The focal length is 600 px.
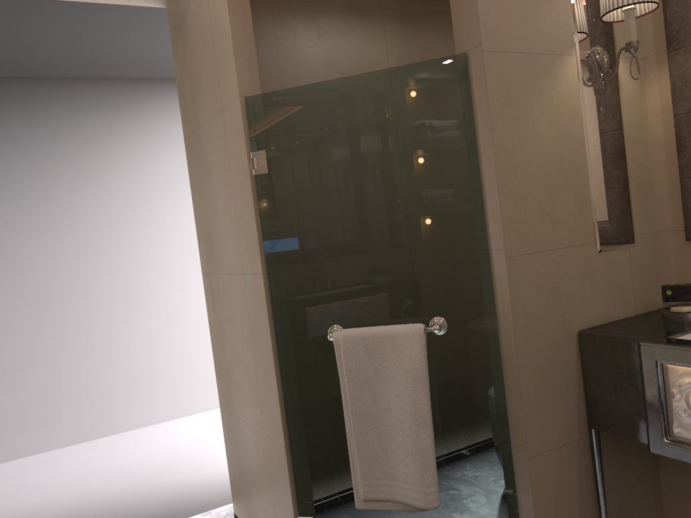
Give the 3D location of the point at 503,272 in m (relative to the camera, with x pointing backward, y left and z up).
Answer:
(-1.89, -0.50, -0.04)

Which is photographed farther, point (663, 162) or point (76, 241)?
point (76, 241)

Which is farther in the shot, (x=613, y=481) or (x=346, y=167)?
(x=346, y=167)

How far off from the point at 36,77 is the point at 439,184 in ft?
10.7

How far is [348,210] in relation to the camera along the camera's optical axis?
5.45 meters

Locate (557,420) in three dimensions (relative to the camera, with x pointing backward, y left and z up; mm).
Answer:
(-1963, -693, -528)

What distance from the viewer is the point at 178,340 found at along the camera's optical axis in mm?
4720

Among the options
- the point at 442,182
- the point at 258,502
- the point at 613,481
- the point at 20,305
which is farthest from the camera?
the point at 442,182

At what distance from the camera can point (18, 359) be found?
4.19m

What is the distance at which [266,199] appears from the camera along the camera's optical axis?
5.26m

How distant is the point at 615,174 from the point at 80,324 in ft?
12.3

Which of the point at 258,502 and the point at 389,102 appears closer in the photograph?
the point at 258,502

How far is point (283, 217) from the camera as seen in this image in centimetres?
555

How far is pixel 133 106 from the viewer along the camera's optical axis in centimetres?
460

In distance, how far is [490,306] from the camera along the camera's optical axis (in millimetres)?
4331

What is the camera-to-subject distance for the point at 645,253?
7.21 feet

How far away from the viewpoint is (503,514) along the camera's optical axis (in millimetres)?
4267

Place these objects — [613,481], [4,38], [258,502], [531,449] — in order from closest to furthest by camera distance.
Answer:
[531,449] → [613,481] → [258,502] → [4,38]

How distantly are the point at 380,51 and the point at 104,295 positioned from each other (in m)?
2.73

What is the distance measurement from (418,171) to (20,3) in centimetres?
329

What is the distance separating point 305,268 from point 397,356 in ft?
11.7

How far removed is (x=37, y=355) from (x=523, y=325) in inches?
143

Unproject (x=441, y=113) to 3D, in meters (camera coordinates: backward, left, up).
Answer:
(-5.37, -0.86, 1.30)
